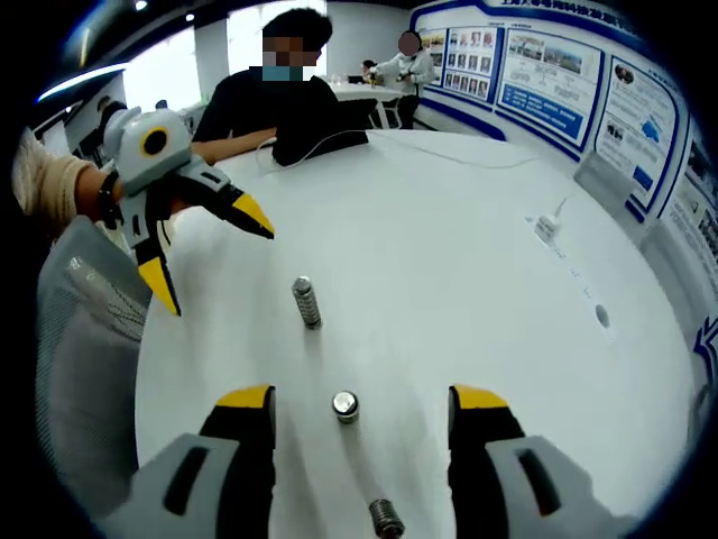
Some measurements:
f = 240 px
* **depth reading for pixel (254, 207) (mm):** 184
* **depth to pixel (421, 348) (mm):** 192
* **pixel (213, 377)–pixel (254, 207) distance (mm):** 155
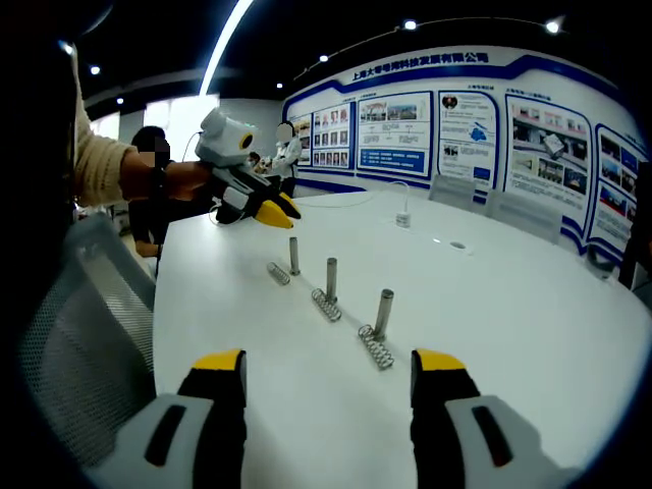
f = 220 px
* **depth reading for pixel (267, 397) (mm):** 138
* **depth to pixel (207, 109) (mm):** 3028
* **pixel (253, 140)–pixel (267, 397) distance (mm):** 305
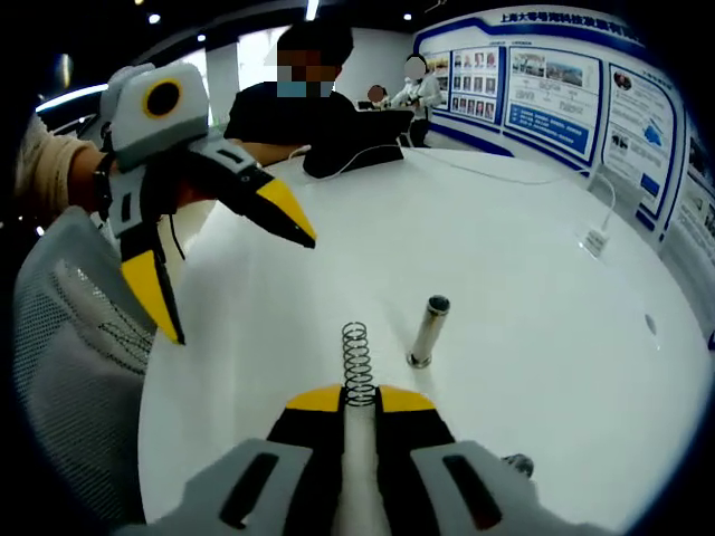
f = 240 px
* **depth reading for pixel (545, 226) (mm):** 285
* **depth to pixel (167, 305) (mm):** 91
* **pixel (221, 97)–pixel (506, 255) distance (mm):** 4681
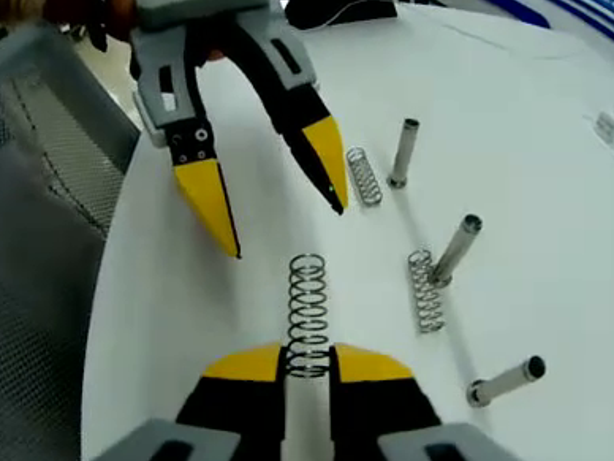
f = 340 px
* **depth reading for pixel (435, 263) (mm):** 209
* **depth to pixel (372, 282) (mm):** 201
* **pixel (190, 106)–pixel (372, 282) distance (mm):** 144
